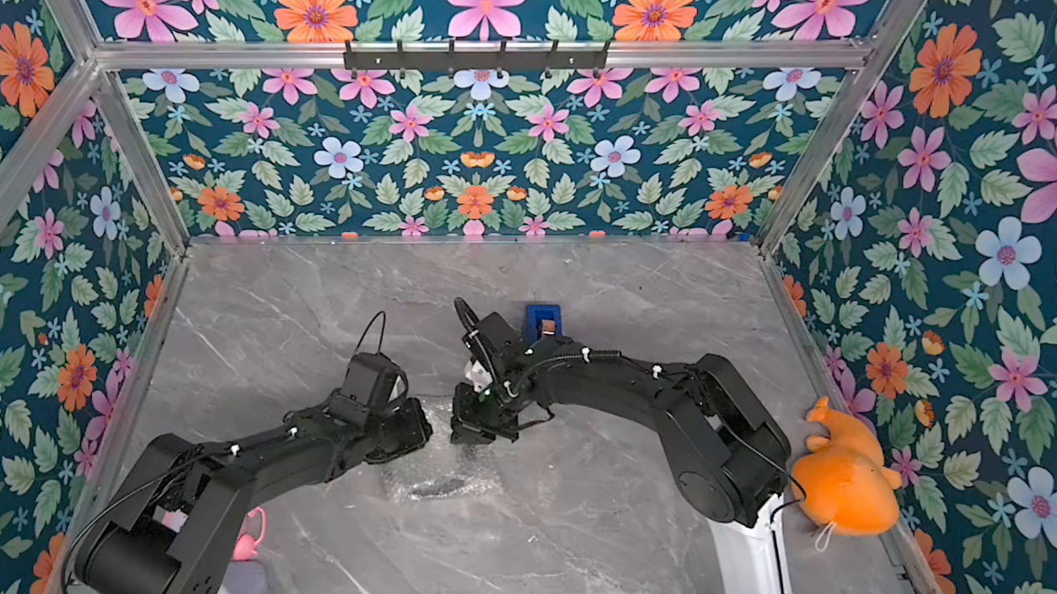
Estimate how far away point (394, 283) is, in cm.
116.1
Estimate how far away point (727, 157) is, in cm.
112.5
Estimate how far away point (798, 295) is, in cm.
118.7
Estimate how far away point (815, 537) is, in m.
0.826
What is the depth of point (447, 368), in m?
1.036
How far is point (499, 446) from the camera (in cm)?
95.0
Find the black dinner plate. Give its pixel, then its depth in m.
(445, 486), 0.886 m
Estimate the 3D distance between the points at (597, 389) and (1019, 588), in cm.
59.9
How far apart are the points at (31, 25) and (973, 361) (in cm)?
133.6
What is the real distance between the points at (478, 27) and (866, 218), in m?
0.693
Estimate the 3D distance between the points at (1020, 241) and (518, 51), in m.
0.684
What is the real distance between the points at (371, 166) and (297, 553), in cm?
65.8
